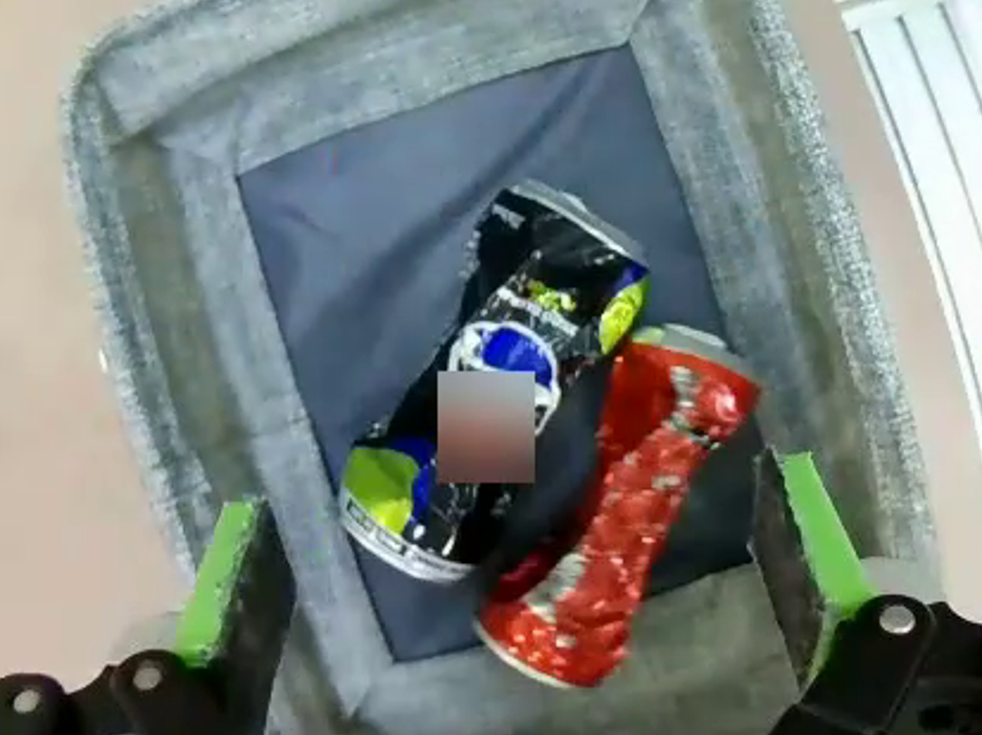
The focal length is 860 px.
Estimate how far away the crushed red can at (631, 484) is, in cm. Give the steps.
Actual size ~ 12.5 cm
Opposite edges: (530, 674), (711, 336)
Size in pixels = sqrt((711 - 530)**2 + (674 - 336)**2) = 383 px
Distance = focal length * actual size / size in pixels = 860 * 12.5 / 383 = 28.1 cm
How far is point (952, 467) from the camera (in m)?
0.303
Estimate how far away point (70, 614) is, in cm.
33.7
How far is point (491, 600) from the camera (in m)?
0.276
